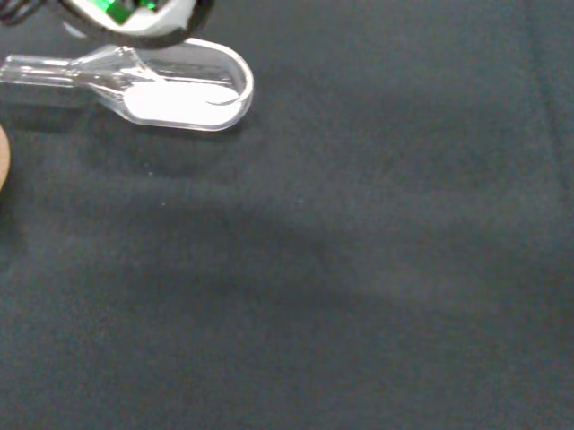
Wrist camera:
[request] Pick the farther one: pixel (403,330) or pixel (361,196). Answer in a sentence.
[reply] In this photo, of pixel (403,330) and pixel (361,196), the more distant one is pixel (361,196).
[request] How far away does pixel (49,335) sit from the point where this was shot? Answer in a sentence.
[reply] Pixel (49,335) appears at a camera distance of 175 mm.
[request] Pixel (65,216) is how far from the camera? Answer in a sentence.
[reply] The camera sees pixel (65,216) at a depth of 200 mm.
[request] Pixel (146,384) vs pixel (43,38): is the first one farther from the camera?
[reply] no
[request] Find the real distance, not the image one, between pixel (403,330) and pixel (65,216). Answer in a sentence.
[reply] Pixel (65,216) lies at a distance from pixel (403,330) of about 125 mm.
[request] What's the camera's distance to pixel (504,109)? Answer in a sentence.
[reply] Seen from the camera, pixel (504,109) lies at a depth of 228 mm.
